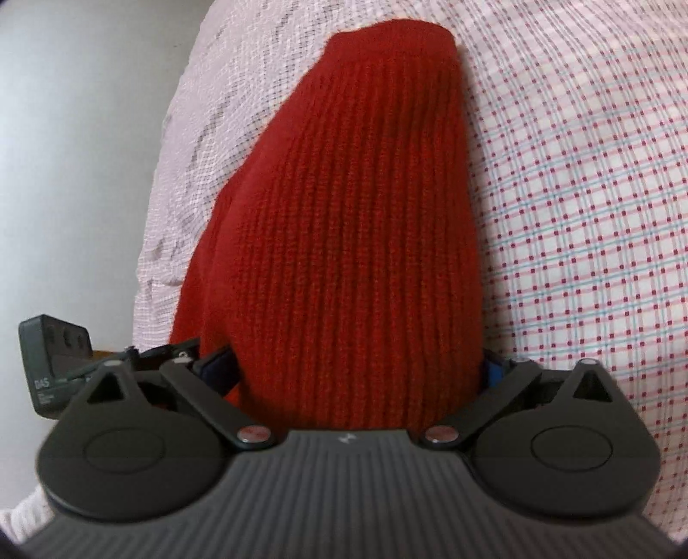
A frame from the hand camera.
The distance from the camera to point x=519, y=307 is 11.2 centimetres.
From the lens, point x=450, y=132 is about 11.4 centimetres away.
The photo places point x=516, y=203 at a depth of 11.6 centimetres.
